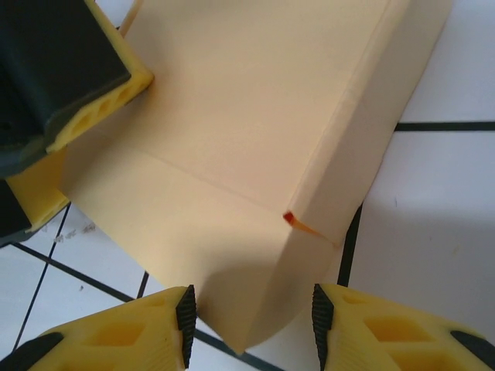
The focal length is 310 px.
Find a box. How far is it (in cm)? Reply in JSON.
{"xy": [255, 100], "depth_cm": 10.5}
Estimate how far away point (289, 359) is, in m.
0.112
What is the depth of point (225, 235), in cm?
9.6
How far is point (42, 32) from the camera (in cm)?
9.3
